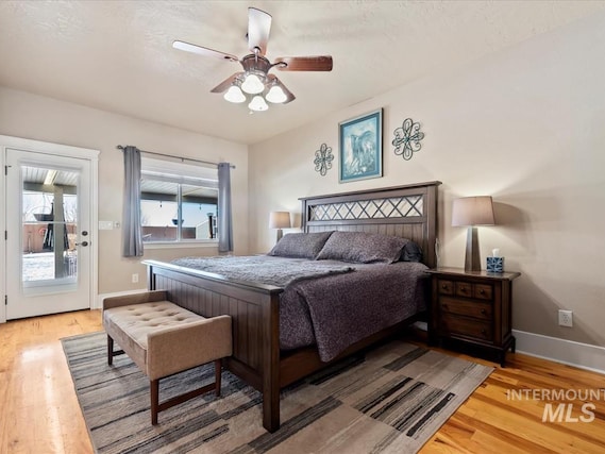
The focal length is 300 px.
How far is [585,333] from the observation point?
2.37 metres

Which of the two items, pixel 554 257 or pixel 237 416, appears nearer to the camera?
pixel 237 416

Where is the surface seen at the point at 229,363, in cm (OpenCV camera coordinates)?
(-47, 86, 192)

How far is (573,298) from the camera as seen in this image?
243cm

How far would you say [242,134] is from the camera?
5.13 metres

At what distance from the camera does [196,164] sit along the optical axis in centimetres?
502

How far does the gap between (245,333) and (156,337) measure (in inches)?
18.8

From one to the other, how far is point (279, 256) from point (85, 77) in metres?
2.90

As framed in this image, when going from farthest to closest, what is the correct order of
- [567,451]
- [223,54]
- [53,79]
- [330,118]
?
[330,118]
[53,79]
[223,54]
[567,451]

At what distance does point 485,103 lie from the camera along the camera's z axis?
2.88m

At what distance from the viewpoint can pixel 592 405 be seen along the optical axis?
1.86m

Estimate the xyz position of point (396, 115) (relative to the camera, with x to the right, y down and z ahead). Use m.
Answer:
(1.08, -1.29, 3.53)

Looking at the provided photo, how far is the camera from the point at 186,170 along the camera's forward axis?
4.95m

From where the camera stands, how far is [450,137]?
3112 millimetres

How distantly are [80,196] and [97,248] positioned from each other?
2.36ft

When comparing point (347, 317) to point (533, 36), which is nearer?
point (347, 317)

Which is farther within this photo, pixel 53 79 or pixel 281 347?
pixel 53 79

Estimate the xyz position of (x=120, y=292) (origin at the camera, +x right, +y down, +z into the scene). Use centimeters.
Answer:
(-258, 93, 425)

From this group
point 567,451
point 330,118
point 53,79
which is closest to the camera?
point 567,451

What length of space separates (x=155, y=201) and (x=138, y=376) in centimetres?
319

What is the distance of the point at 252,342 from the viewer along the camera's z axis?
1734 mm

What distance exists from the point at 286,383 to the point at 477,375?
146cm

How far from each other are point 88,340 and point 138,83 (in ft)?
8.98
